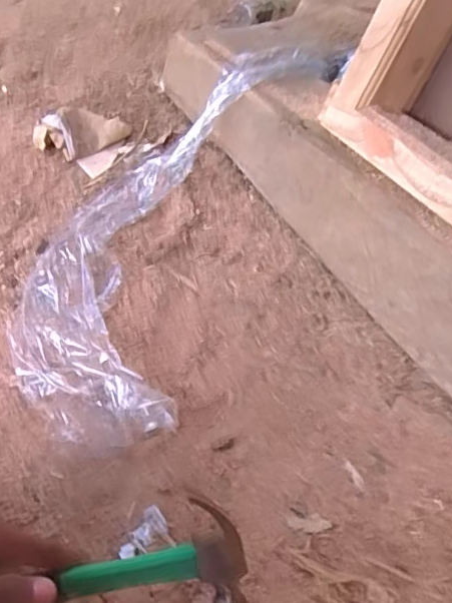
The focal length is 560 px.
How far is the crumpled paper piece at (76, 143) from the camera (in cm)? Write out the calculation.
Opposite edges: (44, 115), (120, 155)
Real span ≈ 15.6 cm
Span in the image = √((120 − 44)² + (155 − 115)²) = 86 px
Distance = focal length × real span / span in the image = 560 × 15.6 / 86 = 101.6 cm
